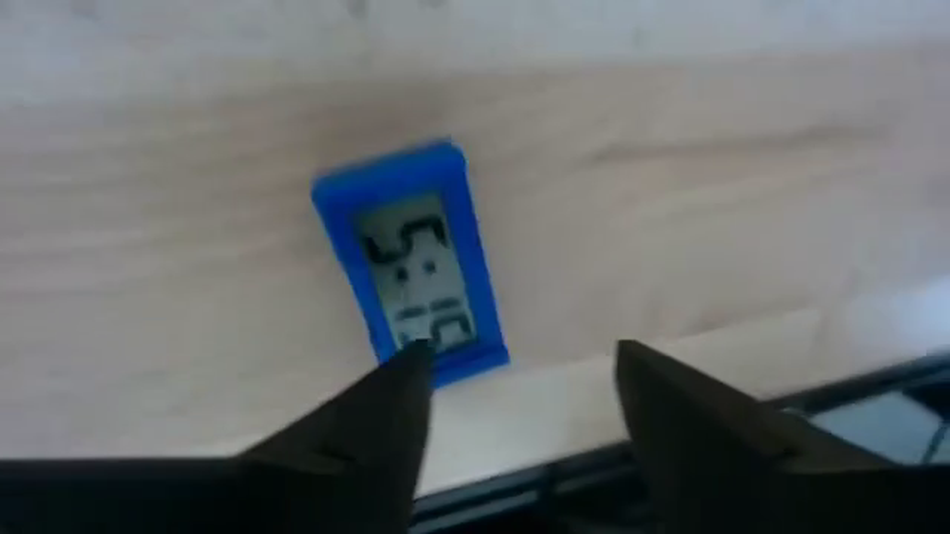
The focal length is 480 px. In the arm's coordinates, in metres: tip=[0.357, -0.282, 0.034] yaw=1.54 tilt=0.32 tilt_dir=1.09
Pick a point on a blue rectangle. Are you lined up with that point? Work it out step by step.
Blue rectangle: at (408, 260)
Going straight down, the gripper lands at: (498, 316)
Gap right in the picture ≈ -0.022 m
Gap up in the picture ≈ 0.019 m
Picture right, in the arm's axes = (cos(yaw), sin(yaw)) = (cos(1.54), sin(1.54)) = (0.031, 1.000)
Picture up, in the arm's axes = (-sin(yaw), cos(yaw)) = (-1.000, 0.031)
Move = gap right * picture right + gap up * picture up = -0.022 * (0.031, 1.000) + 0.019 * (-1.000, 0.031) = (-0.020, -0.021) m
New position = tip + move = (0.357, -0.282) + (-0.020, -0.021) = (0.337, -0.303) m
Length of the move = sqrt((-0.020)^2 + (-0.021)^2) = 0.029 m
Lined up (within 0.02 m)? 0.029 >= 0.02, so no
